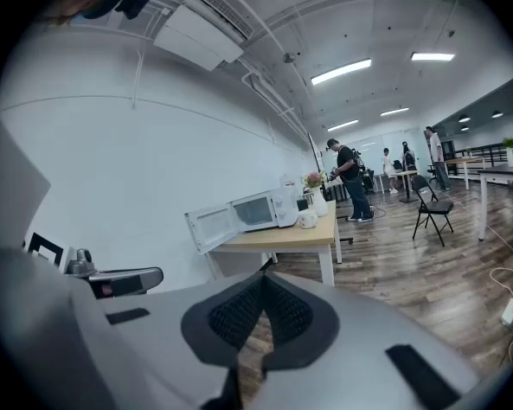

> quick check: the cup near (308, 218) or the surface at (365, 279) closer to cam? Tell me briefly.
The cup near (308, 218), by the look of it.
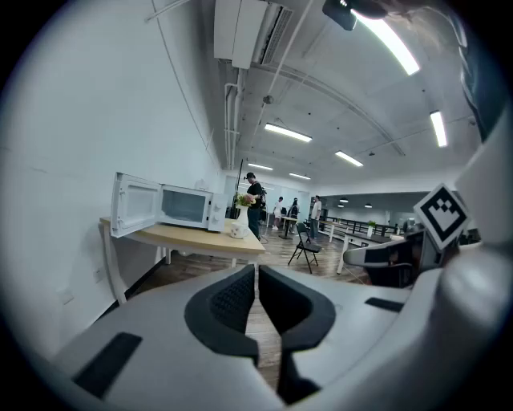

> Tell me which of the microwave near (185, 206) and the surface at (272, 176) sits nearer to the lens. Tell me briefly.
The microwave near (185, 206), it seems.
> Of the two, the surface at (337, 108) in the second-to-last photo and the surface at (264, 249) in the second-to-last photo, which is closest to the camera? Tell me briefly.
The surface at (264, 249) in the second-to-last photo is closer to the camera.
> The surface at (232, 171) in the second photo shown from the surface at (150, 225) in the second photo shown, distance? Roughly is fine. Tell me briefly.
Looks like 535cm.
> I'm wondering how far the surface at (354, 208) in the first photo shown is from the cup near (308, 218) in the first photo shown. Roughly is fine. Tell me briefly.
roughly 252cm
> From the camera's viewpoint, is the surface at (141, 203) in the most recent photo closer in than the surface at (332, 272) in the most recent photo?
Yes
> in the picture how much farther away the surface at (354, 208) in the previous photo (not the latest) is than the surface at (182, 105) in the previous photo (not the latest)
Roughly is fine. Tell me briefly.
By about 120cm.
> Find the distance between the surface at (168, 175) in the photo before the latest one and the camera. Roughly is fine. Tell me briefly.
102cm, roughly.
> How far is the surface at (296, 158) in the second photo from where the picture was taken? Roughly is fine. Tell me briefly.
Maybe 561cm.
